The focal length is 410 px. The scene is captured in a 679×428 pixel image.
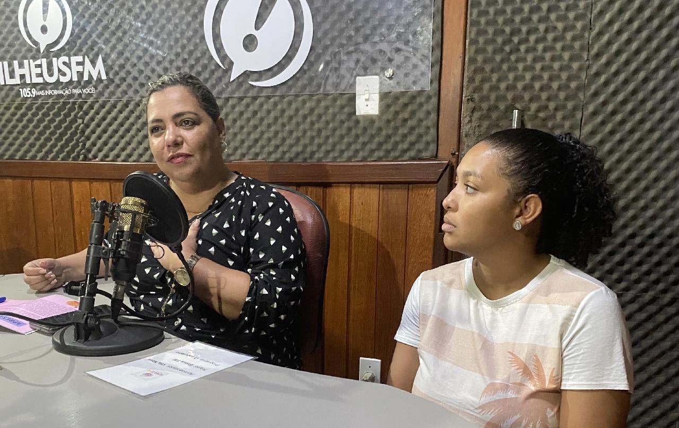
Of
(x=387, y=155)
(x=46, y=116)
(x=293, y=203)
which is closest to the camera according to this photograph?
(x=293, y=203)

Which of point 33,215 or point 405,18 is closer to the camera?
point 405,18

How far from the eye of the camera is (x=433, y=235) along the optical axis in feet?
5.29

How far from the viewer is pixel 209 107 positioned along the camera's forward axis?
138cm

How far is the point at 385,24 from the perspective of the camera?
1.59 m

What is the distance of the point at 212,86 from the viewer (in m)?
1.83

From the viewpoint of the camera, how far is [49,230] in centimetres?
220

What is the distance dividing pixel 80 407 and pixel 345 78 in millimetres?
1381

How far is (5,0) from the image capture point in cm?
208

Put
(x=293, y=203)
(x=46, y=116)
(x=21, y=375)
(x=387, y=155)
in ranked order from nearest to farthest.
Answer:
(x=21, y=375) → (x=293, y=203) → (x=387, y=155) → (x=46, y=116)

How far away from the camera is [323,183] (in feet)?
5.69

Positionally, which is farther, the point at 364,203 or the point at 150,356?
the point at 364,203

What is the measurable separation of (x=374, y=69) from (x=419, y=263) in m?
0.79

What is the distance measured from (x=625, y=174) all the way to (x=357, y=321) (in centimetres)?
113

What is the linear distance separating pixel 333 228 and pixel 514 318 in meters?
0.96

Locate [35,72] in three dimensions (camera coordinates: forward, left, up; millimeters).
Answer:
(2082, 1529, 711)

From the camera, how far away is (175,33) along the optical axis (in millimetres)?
1837

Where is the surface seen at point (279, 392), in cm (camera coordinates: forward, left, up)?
(73, 11, -32)

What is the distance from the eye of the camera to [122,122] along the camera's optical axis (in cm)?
199

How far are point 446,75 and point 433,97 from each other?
0.09 meters

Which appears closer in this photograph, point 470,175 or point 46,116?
point 470,175

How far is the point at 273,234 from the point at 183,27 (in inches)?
46.4

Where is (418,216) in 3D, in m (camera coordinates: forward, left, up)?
(1.63, -0.31, -0.01)
